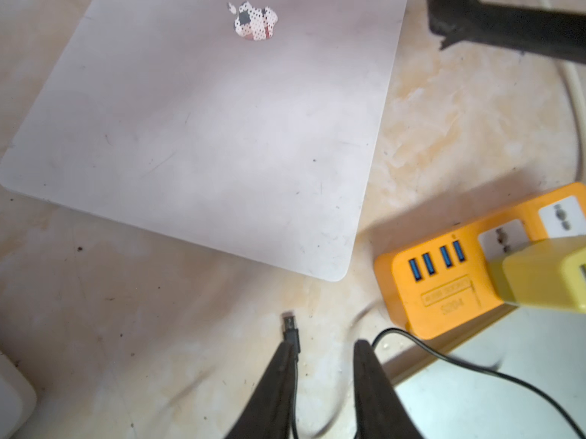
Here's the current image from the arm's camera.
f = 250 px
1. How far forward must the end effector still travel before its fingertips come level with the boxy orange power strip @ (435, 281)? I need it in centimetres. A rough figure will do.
5 centimetres.
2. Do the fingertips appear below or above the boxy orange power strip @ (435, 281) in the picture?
Below.
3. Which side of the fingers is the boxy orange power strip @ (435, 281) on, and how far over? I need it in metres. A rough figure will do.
Right 0.07 metres.
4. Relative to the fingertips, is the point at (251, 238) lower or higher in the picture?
Higher.
